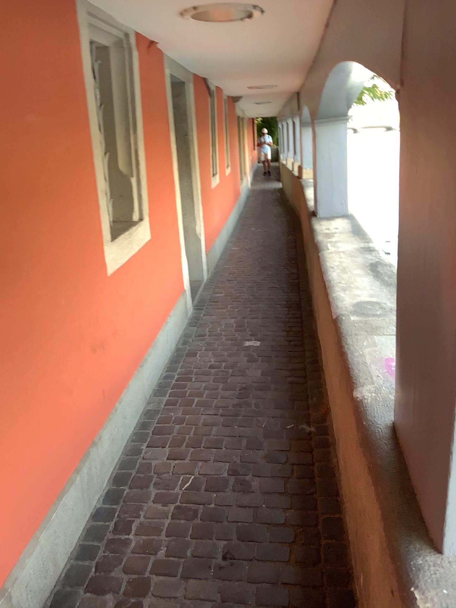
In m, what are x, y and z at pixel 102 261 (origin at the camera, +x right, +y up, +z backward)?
(-0.58, 0.19, -2.30)

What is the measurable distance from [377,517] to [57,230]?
1.39m

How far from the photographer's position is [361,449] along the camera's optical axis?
1.40m

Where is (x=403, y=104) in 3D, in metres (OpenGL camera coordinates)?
(0.37, 0.41, -1.06)

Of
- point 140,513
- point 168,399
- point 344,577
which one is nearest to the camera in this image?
point 344,577

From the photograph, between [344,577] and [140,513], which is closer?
[344,577]

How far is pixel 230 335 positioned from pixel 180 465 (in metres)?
1.57

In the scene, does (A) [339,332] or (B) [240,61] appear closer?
(A) [339,332]

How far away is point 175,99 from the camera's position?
14.0 ft

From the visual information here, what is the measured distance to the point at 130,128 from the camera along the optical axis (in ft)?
9.68

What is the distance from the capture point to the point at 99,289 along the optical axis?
2260 millimetres

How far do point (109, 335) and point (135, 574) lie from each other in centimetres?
104

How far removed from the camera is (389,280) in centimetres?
271

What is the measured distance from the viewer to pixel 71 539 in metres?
1.82

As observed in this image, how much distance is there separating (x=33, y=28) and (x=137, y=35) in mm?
1368

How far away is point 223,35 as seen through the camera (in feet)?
9.86

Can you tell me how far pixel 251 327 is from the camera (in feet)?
12.6

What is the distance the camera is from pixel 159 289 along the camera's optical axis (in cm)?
339

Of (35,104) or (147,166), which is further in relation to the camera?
(147,166)

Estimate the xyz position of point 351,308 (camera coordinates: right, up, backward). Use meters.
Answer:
(0.56, -0.03, -2.33)

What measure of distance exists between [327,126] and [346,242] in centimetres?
157

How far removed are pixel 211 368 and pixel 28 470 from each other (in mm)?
1723

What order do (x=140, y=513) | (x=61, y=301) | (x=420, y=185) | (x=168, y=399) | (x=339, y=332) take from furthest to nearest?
(x=168, y=399)
(x=339, y=332)
(x=140, y=513)
(x=61, y=301)
(x=420, y=185)
